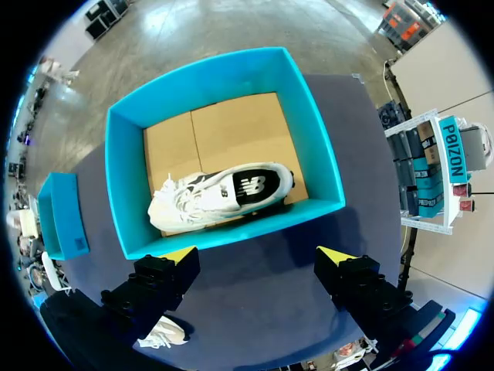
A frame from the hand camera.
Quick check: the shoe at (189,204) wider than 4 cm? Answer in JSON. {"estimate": true}
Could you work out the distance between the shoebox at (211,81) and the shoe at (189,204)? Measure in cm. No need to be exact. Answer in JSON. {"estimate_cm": 24}
